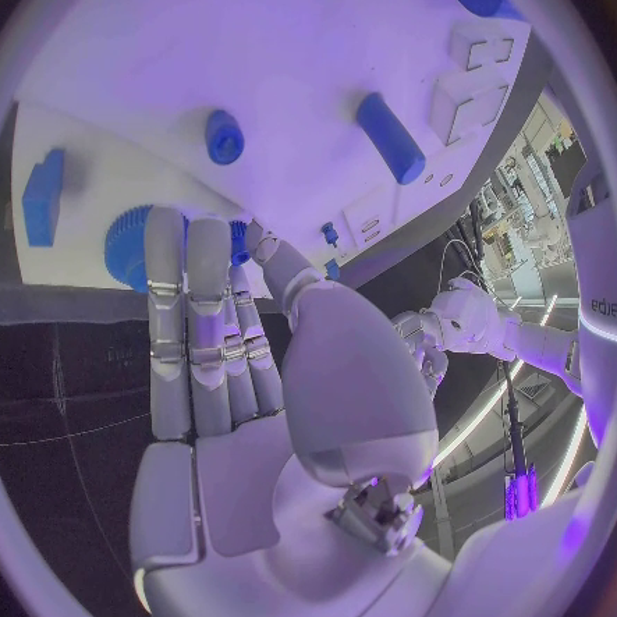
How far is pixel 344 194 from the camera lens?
0.497ft

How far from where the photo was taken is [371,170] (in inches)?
5.32

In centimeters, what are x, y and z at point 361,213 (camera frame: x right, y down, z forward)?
(5.7, -8.0, 18.6)

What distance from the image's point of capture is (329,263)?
28.8 centimetres

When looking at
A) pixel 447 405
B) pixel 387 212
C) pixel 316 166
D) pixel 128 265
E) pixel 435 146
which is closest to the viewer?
pixel 128 265

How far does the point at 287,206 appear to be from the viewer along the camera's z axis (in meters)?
0.129

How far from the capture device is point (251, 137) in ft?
0.208

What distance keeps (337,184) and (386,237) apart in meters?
0.225

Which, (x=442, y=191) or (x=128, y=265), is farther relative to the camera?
(x=442, y=191)

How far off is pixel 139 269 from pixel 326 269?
0.253 metres

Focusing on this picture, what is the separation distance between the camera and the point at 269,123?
0.201 feet

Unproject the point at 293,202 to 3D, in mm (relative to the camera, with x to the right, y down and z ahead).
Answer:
(-11, -62, 129)

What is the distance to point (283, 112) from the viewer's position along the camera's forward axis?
59 millimetres

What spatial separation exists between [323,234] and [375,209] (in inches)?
2.47

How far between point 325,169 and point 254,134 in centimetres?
5.6

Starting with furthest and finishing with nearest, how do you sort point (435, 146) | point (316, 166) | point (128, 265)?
point (435, 146), point (316, 166), point (128, 265)

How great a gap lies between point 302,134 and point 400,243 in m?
0.400

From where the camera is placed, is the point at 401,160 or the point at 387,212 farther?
the point at 387,212

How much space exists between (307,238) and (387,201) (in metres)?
0.099

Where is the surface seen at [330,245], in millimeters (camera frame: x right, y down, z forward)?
(29, -65, 238)

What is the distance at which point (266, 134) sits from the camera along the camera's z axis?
0.216 feet

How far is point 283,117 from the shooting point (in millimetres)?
62

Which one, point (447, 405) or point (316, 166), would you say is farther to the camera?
point (447, 405)
